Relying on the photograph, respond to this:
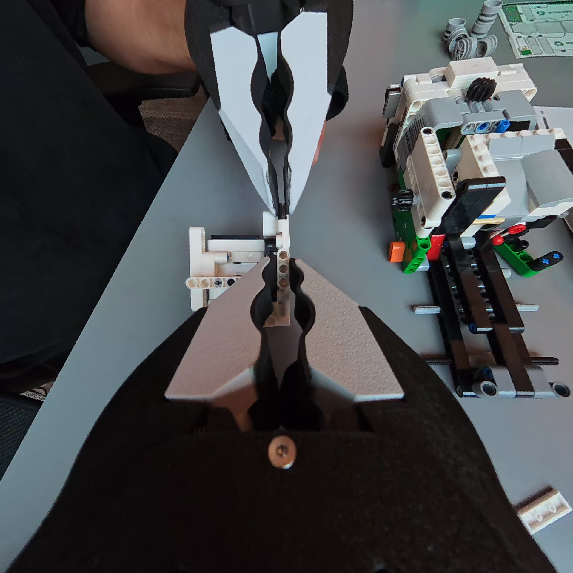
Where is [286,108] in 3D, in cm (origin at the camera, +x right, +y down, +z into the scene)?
(0.0, -9.4, 12.7)

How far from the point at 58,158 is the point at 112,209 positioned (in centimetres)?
5.8

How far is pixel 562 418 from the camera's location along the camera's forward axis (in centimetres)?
13.0

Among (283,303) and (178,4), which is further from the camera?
(178,4)

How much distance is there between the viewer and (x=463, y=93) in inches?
5.89

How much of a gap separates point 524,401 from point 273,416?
0.467 ft

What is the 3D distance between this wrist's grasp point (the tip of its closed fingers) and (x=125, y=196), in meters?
0.240

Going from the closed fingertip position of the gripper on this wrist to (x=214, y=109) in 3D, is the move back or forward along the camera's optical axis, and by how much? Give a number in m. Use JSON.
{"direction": "forward", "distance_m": 0.119}

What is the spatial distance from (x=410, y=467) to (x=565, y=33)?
0.469 meters

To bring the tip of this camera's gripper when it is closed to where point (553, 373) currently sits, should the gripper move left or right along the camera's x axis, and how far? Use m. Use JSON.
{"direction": "right", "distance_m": 0.155}

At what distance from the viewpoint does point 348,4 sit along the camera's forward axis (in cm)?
12.5

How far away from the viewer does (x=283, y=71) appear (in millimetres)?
133

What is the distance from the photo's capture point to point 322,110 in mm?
130

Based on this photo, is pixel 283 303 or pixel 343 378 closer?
pixel 343 378

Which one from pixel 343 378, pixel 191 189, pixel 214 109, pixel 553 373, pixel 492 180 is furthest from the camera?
pixel 214 109

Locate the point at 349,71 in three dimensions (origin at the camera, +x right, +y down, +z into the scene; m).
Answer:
(0.072, -0.246, 0.275)

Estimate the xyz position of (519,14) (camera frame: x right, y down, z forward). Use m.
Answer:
(0.276, -0.322, 0.284)

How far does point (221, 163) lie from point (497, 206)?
0.221 m

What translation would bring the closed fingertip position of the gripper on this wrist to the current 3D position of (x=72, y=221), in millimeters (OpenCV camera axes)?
(-201, -46, 75)

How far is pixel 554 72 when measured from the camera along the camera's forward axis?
0.240 metres

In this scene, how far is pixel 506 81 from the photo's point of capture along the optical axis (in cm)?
14.7

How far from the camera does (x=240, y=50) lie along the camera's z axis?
0.131 meters

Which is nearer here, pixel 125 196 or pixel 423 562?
pixel 423 562

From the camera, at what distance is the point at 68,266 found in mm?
228

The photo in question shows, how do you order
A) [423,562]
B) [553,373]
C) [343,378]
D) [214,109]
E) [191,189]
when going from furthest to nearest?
1. [214,109]
2. [191,189]
3. [553,373]
4. [343,378]
5. [423,562]

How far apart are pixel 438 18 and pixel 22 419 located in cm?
61.8
